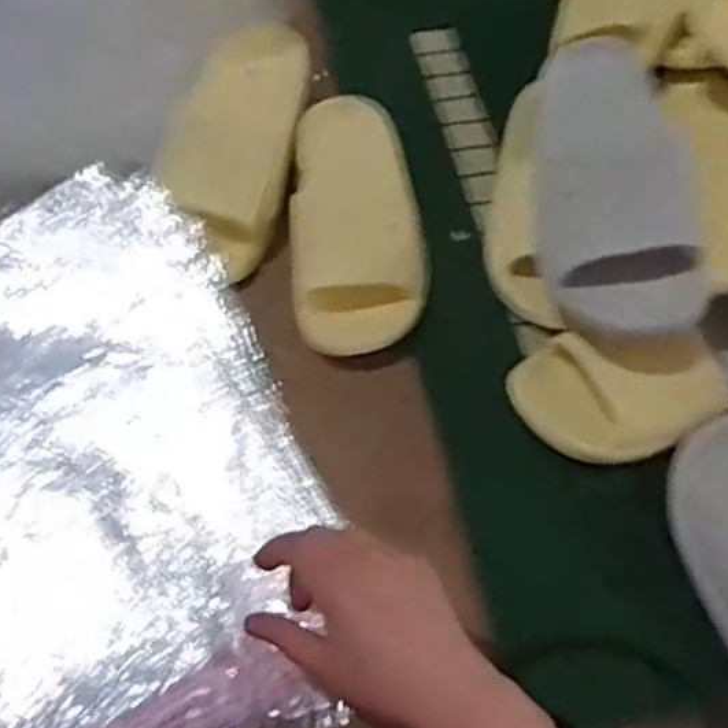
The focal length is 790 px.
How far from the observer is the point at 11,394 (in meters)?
0.580

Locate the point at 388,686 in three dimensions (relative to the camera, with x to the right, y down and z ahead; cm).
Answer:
(1.3, 16.8, 39.7)

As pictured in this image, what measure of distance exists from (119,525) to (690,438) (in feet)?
1.354

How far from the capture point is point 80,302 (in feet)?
2.015

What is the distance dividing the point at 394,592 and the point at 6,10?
26.15 inches

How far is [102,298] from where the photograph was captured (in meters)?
0.617

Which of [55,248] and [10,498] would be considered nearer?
[10,498]

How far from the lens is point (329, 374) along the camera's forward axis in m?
0.614

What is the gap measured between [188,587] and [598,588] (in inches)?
12.05

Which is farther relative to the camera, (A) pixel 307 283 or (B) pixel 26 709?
(A) pixel 307 283

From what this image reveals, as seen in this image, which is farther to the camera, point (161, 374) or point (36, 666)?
point (161, 374)

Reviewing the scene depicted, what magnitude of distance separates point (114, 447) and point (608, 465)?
363 millimetres

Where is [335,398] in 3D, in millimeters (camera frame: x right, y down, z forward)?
(-22, 28, 603)

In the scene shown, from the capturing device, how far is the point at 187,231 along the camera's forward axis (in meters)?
0.634

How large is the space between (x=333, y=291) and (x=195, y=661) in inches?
11.76

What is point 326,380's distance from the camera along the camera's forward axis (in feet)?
2.000

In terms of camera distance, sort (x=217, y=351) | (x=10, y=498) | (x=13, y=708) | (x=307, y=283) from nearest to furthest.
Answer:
(x=13, y=708) < (x=10, y=498) < (x=217, y=351) < (x=307, y=283)

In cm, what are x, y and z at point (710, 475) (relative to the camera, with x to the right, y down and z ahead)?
(24.9, 8.1, 56.7)

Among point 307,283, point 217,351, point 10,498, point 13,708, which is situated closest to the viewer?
point 13,708

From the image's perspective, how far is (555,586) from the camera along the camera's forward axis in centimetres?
59.9

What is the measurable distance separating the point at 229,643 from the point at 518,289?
352mm

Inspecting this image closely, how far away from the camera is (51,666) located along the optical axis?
19.06 inches

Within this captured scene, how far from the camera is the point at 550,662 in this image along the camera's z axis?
520 mm
